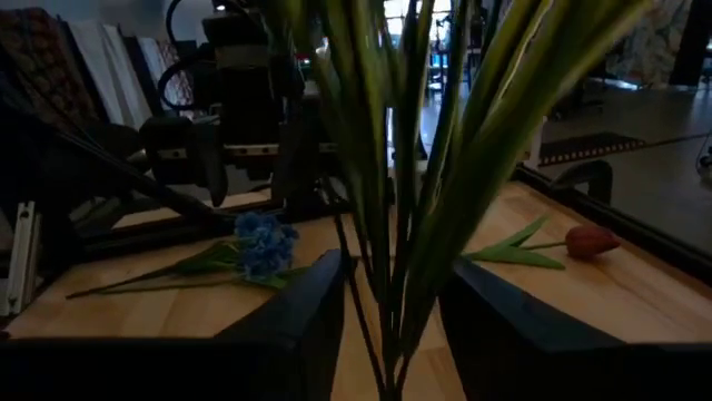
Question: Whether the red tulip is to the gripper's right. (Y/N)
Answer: Y

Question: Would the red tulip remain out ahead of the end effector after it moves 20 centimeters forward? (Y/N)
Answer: Y

